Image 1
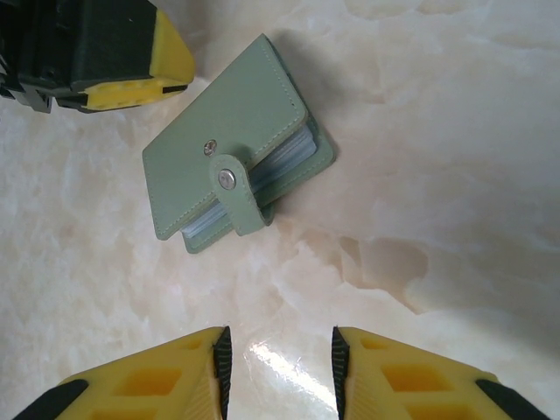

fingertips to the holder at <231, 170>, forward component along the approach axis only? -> About 7.5 cm.
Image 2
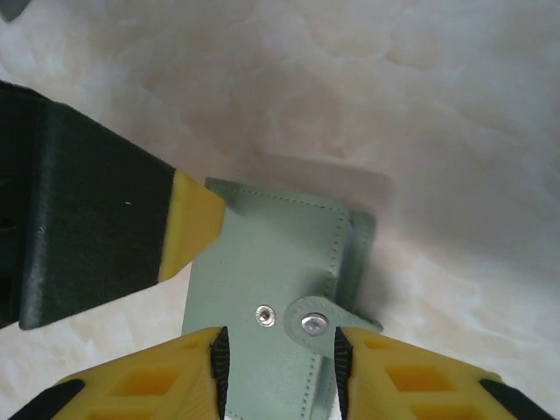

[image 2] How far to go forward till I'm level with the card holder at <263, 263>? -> About 5.0 cm.
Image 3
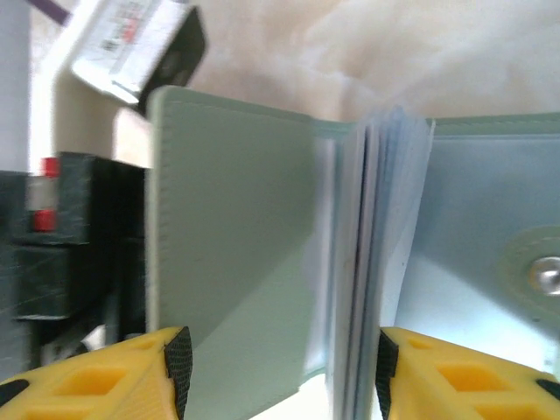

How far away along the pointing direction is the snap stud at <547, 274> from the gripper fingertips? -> About 1.3 cm.
